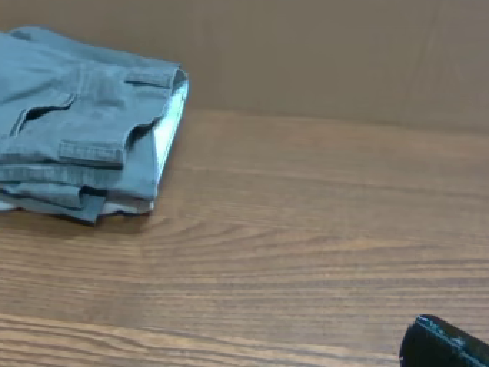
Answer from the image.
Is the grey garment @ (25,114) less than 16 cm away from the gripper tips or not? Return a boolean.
False
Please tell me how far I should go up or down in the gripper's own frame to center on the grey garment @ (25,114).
5.9 cm down
